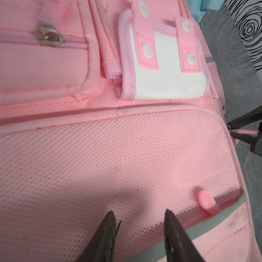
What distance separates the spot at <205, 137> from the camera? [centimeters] about 13.9 centimeters
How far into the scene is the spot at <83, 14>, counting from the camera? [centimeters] about 10.9 centimeters
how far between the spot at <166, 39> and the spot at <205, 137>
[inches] about 3.9 inches
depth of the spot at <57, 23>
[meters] about 0.099 meters
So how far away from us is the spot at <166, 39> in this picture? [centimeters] about 14.3 centimeters
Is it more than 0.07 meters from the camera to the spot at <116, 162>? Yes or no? yes
